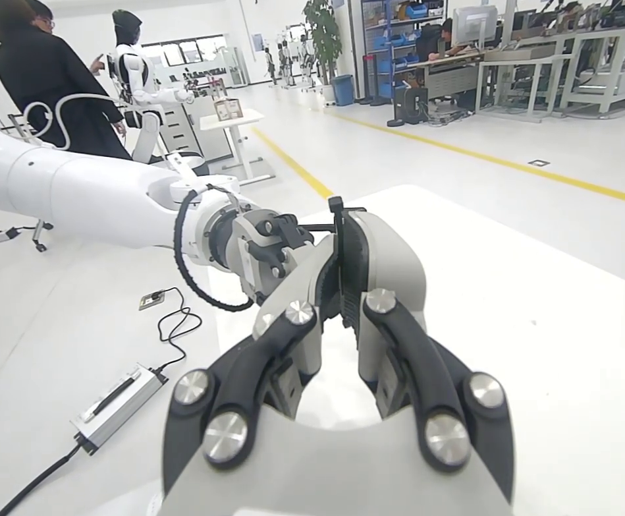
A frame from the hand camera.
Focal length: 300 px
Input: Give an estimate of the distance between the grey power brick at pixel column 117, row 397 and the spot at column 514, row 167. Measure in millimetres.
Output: 2880 millimetres
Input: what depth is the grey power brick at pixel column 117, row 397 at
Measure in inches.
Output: 46.8 inches
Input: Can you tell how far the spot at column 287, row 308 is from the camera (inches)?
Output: 3.5 inches
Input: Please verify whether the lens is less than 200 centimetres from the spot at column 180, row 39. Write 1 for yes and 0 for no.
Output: 0
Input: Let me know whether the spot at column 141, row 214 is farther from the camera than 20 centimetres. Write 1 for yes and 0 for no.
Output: 1
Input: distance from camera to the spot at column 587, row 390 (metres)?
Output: 0.314 metres
